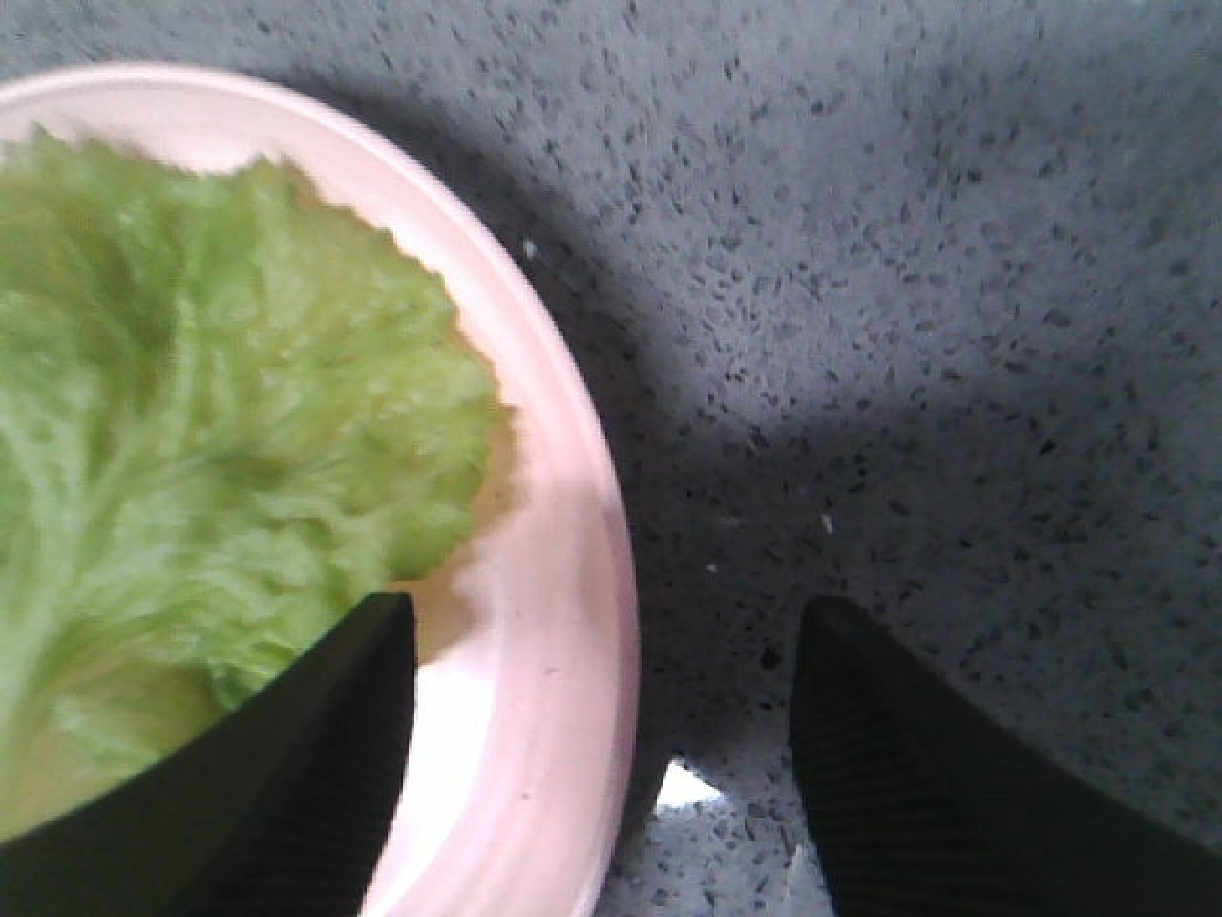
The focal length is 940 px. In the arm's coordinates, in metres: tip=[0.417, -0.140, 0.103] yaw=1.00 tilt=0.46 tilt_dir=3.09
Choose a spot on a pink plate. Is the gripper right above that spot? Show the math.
Pink plate: at (510, 807)
Going straight down, the gripper lands at: (639, 636)
Error right in the image: about -0.024 m
Error up in the image: about -0.032 m
Image right, in the arm's axes = (cos(yaw), sin(yaw)) = (cos(1.00), sin(1.00)) = (0.540, 0.841)
Image up, in the arm's axes = (-sin(yaw), cos(yaw)) = (-0.841, 0.540)
Move = error right * image right + error up * image up = -0.024 * (0.540, 0.841) + (-0.032) * (-0.841, 0.540) = (0.014, -0.037) m
Target = tip + move = (0.417, -0.140) + (0.014, -0.037) = (0.431, -0.177) m
Distance to move = sqrt(0.014^2 + (-0.037)^2) = 0.040 m
Lined up (within 0.02 m)? 0.040 >= 0.02, so no
